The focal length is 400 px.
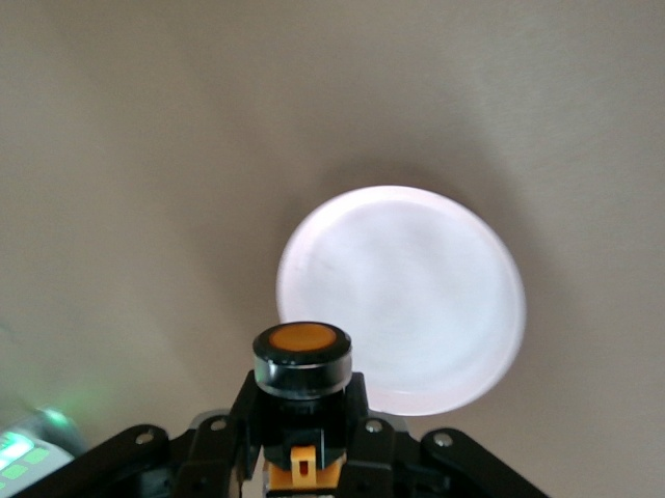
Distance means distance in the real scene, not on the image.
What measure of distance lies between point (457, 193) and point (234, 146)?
0.184m

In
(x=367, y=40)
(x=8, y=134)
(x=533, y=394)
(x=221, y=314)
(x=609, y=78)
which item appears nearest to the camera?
(x=609, y=78)

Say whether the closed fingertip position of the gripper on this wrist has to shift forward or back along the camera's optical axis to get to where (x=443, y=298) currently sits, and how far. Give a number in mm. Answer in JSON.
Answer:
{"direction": "forward", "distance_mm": 138}

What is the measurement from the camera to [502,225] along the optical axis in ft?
0.923

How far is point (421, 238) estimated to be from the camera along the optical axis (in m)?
0.296

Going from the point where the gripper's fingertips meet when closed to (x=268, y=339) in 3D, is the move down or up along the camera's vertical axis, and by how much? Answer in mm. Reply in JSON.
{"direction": "up", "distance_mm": 27}

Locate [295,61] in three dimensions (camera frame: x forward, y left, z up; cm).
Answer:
(30.1, 3.0, 14.2)

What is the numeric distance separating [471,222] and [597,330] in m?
0.117

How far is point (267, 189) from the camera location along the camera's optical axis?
33.4 cm

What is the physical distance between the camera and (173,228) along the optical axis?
0.375 m

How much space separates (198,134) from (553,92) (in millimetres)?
270

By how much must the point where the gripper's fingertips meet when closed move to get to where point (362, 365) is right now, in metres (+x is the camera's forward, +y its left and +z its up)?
(0.175, -0.033, -0.037)

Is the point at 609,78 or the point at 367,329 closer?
the point at 609,78

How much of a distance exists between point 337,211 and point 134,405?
13.32 inches

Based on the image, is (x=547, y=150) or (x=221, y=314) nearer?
(x=547, y=150)

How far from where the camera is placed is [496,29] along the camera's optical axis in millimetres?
254

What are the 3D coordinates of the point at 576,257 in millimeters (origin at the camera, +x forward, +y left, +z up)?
(271, -163, -5)

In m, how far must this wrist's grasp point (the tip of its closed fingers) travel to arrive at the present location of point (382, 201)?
0.170

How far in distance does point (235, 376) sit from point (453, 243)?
9.69 inches

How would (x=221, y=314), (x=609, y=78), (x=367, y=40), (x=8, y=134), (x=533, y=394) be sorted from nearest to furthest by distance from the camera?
(x=609, y=78), (x=367, y=40), (x=533, y=394), (x=221, y=314), (x=8, y=134)

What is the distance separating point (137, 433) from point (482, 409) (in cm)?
28.0

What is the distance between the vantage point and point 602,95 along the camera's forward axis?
0.802ft

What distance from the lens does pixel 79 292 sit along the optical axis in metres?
0.437

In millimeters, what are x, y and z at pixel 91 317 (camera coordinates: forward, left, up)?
(441, 269, -74)

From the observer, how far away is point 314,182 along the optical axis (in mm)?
319

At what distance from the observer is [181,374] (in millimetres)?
416
